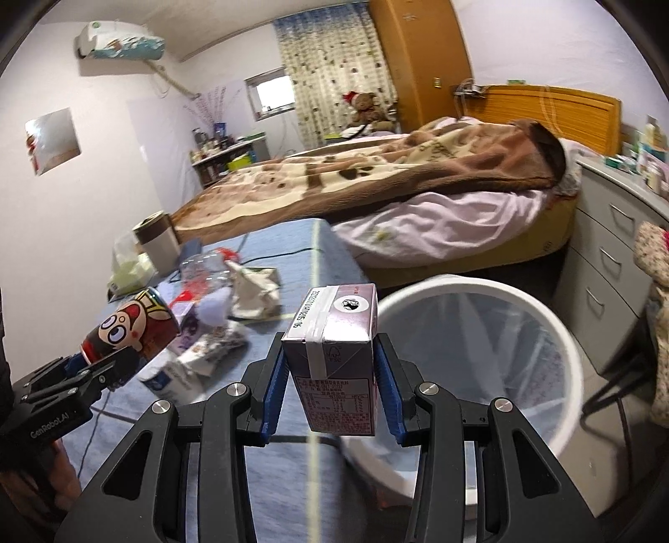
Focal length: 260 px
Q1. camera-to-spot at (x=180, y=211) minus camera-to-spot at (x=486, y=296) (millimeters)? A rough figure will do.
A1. Approx. 840 millimeters.

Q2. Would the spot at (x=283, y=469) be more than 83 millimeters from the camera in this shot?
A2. Yes.

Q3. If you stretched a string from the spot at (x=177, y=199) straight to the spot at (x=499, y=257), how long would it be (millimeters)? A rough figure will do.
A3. Approx. 2399 millimeters.

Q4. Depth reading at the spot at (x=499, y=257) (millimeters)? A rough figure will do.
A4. Approx. 620 millimeters.

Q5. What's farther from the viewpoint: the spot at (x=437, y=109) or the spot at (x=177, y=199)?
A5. The spot at (x=177, y=199).

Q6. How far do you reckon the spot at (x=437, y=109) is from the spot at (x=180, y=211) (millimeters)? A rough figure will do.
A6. Approx. 1925 millimeters.

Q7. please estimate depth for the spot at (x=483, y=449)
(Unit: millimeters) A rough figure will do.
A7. Approx. 55 millimeters.

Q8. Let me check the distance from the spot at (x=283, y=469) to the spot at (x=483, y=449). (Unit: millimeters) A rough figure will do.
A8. Approx. 168 millimeters.

